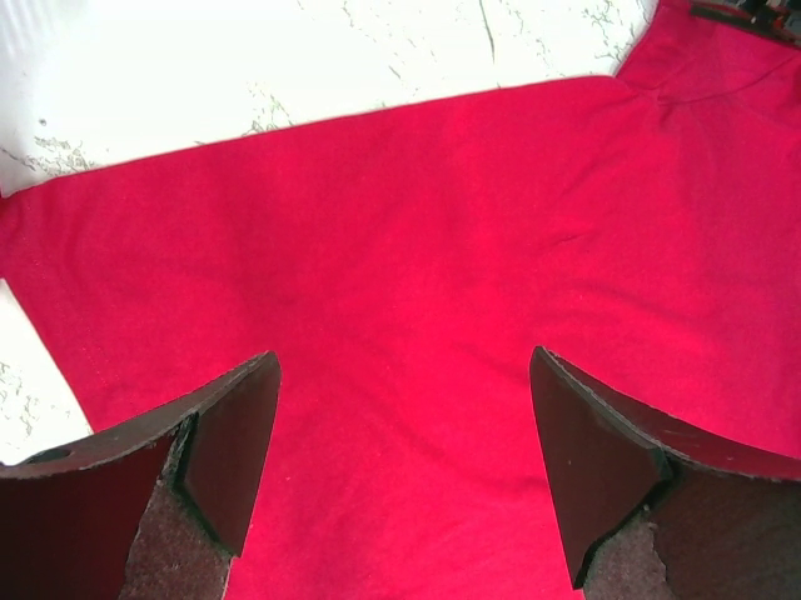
Query: Does the TCP fall short of the red cloth at <413, 250> after 20 centimetres along its heading? Write 1 for yes and 0 for no.
Result: 0
Query: Could you tell me how far to the left or right the red cloth at <413, 250> is from the fingers in centimetres? Number only. Count right as positive.
Result: 0.6
